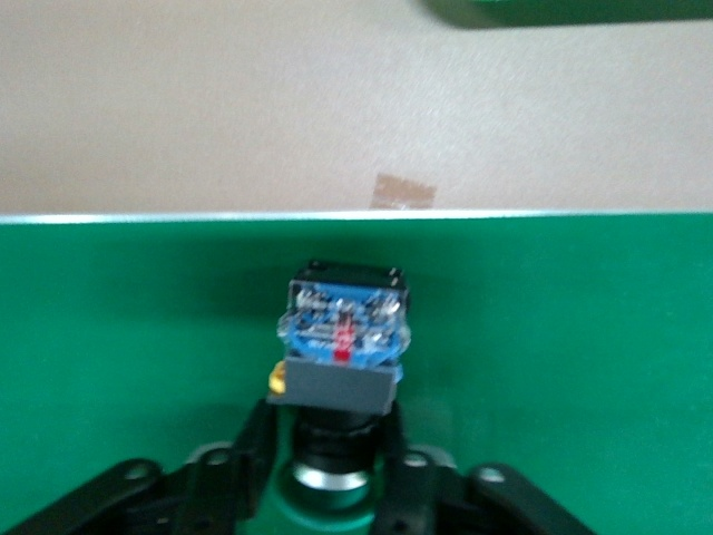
Operator: Between point 310,31 and point 419,357, which is at greater depth? Answer in JSON.
Robot: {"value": "point 310,31"}
Operator: Need depth of point 159,503 from the camera. Answer in millimetres. No need to be exact. Answer in JSON.
Robot: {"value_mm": 106}
Operator: point 459,367 or point 593,114 nearer to camera
Answer in JSON.
Robot: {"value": "point 459,367"}
Operator: Point 612,362 — depth? Answer in millimetres. No need to be exact. Answer in JSON.
Robot: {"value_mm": 145}
Operator: From where this photo was taken, how far away is point 273,517? Answer in millimetres. No need to be exact. Answer in JSON.
Robot: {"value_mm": 163}
